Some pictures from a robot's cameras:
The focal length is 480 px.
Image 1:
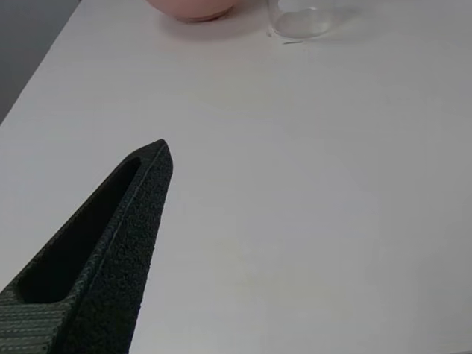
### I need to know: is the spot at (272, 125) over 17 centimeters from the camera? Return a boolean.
true

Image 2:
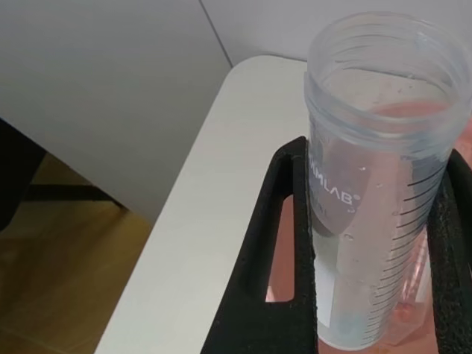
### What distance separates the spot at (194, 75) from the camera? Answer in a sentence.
From the viewpoint of this photo, the spot at (194, 75) is 45.4 centimeters away.

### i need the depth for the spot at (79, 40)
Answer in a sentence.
The z-distance from the camera to the spot at (79, 40) is 46.9 centimeters.

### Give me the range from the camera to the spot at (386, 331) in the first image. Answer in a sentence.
The spot at (386, 331) in the first image has a depth from the camera of 25.4 centimeters.

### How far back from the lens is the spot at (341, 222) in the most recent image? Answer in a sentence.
Relative to the camera, the spot at (341, 222) in the most recent image sits at a depth of 10.9 centimeters.

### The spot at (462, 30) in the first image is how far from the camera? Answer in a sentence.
The spot at (462, 30) in the first image is at a depth of 45.0 centimeters.

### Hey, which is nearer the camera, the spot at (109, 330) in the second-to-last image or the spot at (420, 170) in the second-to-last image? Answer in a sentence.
Of the spot at (109, 330) in the second-to-last image and the spot at (420, 170) in the second-to-last image, the lower depth value goes to the spot at (109, 330) in the second-to-last image.

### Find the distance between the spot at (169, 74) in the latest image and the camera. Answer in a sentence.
Along the camera's viewing axis, the spot at (169, 74) in the latest image is 47.0 centimeters out.

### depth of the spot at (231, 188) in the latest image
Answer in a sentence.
The distance between the lens and the spot at (231, 188) in the latest image is 34.7 centimeters.

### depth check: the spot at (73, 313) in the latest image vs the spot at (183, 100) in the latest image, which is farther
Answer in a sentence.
Between the spot at (73, 313) in the latest image and the spot at (183, 100) in the latest image, the object deeper in the scene is the spot at (73, 313) in the latest image.

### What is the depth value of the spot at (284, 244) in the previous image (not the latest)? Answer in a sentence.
The scene depth at the spot at (284, 244) in the previous image (not the latest) is 31.3 centimeters.

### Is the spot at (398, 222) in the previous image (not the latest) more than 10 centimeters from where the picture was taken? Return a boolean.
true

